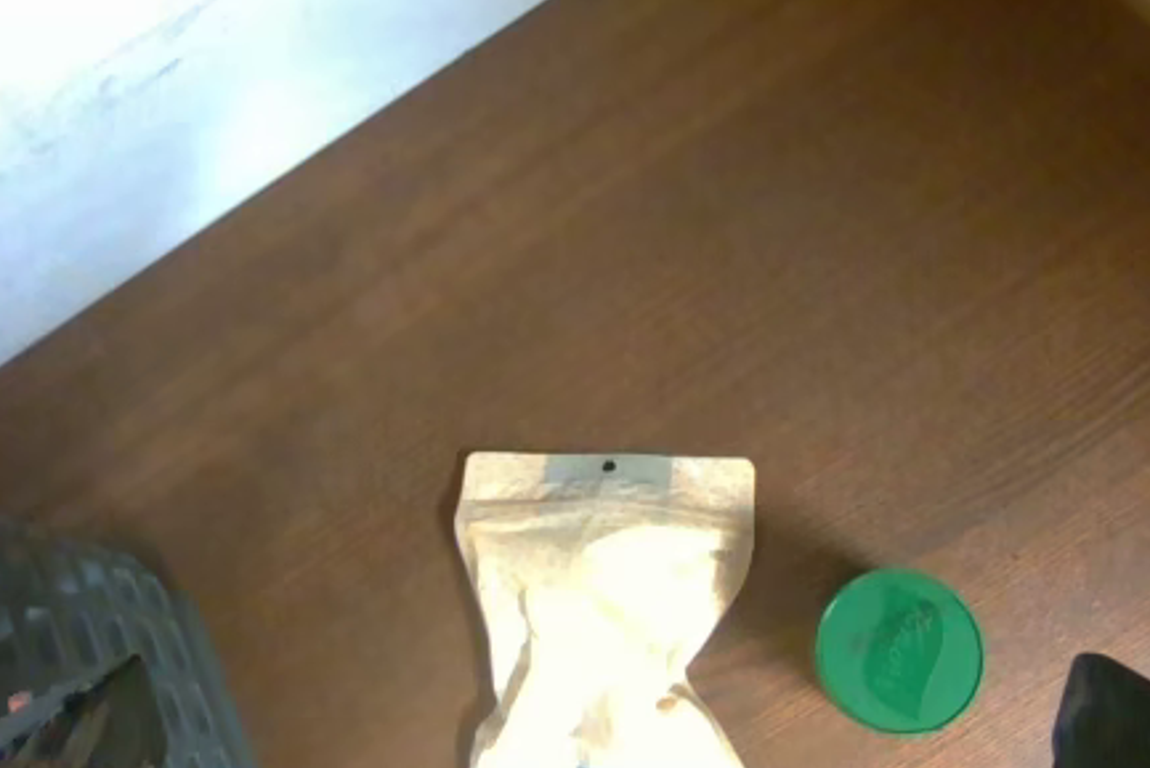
In a horizontally mirrored copy of this shot, the beige paper pouch sits on which side of the green-lidded jar, right or left?
=> right
Which side of the beige paper pouch, left or right, should a spoon go if it must sit between the beige paper pouch and the green-lidded jar in the picture?
=> right
